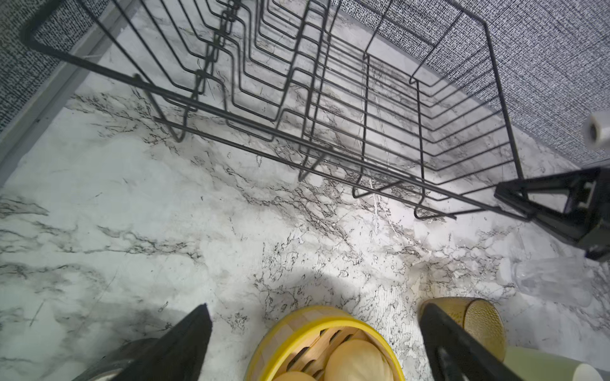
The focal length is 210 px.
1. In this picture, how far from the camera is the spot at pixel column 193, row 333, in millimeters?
I'd say 80 mm.
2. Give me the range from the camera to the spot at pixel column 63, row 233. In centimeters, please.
Roughly 20.5 cm from the viewpoint.
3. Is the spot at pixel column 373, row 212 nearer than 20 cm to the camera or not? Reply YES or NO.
NO
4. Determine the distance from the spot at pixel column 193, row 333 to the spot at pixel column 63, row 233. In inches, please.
They're about 9.2 in apart.
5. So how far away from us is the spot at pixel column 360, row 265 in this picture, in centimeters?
Estimated at 30.6 cm.
